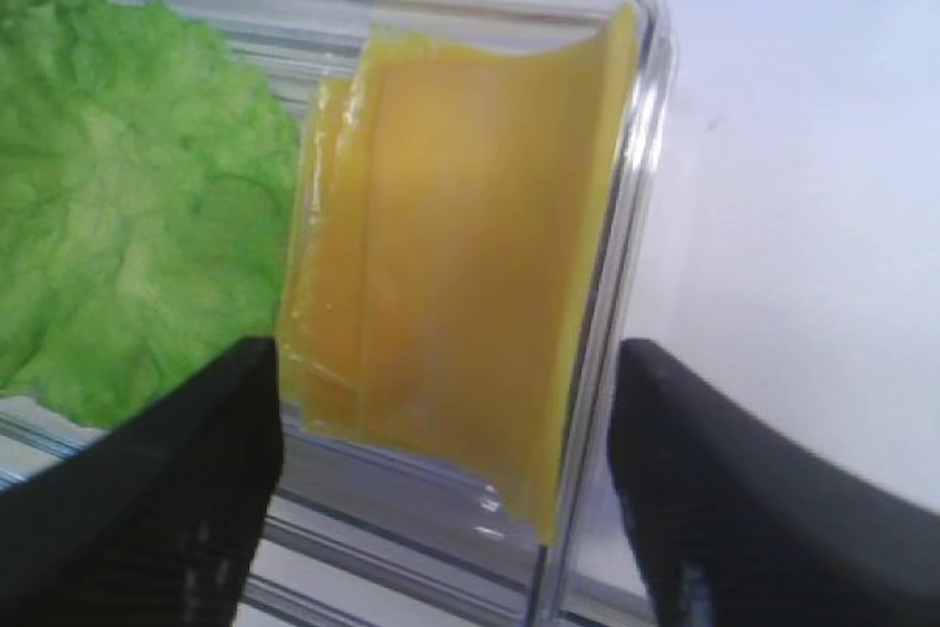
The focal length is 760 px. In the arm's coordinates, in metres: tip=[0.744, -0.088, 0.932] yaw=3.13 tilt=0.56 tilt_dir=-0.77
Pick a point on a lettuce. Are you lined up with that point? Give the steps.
Lettuce: pixel (121, 157)
Going straight down, the gripper lands at: (507, 364)
Error right in the image ≈ -0.121 m
Error up in the image ≈ 0.047 m
Image right, in the arm's axes = (cos(yaw), sin(yaw)) = (cos(3.13), sin(3.13)) = (-1.000, 0.012)
Image up, in the arm's axes = (-sin(yaw), cos(yaw)) = (-0.012, -1.000)
Move = error right × image right + error up × image up = -0.121 × (-1.000, 0.012) + 0.047 × (-0.012, -1.000) = (0.120, -0.048) m
Goal = tip + move = (0.744, -0.088) + (0.120, -0.048) = (0.864, -0.136) m
Distance to move = √(0.120² + (-0.048)²) = 0.129 m
Lined up (within 0.02 m)? 0.129 ≥ 0.02, so no
